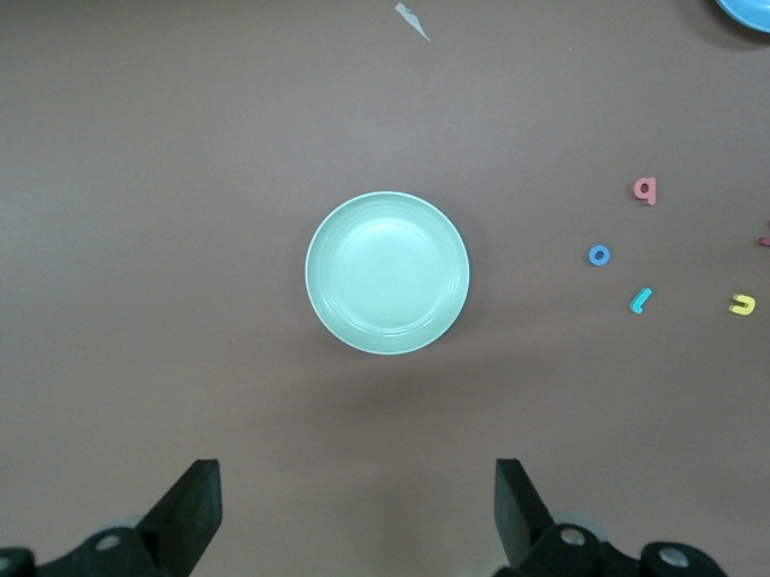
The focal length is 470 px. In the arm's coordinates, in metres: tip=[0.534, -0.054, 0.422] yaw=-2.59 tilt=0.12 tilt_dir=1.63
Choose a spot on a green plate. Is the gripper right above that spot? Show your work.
Green plate: pixel (388, 273)
Spot straight below the gripper: (399, 277)
Error right in the picture ≈ -0.016 m
Error up in the picture ≈ 0.005 m
Picture right, in the arm's axes = (cos(yaw), sin(yaw)) = (cos(-2.59), sin(-2.59)) = (-0.852, -0.524)
Picture up, in the arm's axes = (-sin(yaw), cos(yaw)) = (0.524, -0.852)
Move = error right * picture right + error up * picture up = -0.016 * (-0.852, -0.524) + 0.005 * (0.524, -0.852) = (0.016, 0.004) m
Target = tip + move = (0.534, -0.054) + (0.016, 0.004) = (0.550, -0.050) m
Length of the move = sqrt(0.016^2 + 0.004^2) = 0.016 m
Lined up (within 0.02 m)? 0.016 < 0.02, so yes
